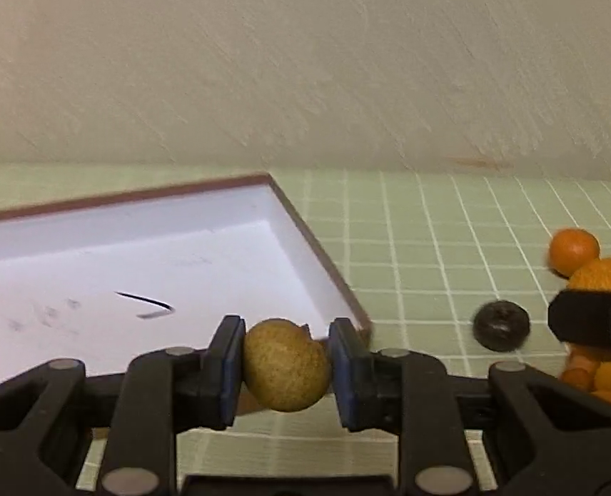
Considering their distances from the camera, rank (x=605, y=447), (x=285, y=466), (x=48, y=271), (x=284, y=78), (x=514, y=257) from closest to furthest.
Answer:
(x=605, y=447)
(x=285, y=466)
(x=48, y=271)
(x=514, y=257)
(x=284, y=78)

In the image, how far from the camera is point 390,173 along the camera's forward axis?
1.821 feet

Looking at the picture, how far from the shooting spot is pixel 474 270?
0.411m

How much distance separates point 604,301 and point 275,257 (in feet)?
0.978

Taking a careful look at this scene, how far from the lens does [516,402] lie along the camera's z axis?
84 millimetres

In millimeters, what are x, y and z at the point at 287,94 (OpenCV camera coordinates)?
(-19, -162, 548)

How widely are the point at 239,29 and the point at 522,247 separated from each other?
0.350 meters

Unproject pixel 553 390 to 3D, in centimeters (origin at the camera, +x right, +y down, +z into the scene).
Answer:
(4.5, 2.7, 8.7)

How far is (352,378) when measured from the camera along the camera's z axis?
109 millimetres

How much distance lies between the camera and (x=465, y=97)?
54.0cm

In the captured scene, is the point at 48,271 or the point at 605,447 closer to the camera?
the point at 605,447

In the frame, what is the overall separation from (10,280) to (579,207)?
1.766ft

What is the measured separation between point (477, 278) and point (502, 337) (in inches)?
3.36

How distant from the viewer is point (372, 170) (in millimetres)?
559

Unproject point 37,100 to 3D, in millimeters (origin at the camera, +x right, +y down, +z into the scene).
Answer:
(-317, -169, 555)

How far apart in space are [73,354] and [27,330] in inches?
1.86

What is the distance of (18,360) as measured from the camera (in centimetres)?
30.6

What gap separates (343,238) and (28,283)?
0.262 meters

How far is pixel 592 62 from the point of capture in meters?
0.507

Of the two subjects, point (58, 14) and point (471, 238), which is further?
point (58, 14)

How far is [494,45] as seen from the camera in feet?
1.669

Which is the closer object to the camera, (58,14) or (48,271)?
(48,271)

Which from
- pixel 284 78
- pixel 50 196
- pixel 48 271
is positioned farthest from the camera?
pixel 284 78
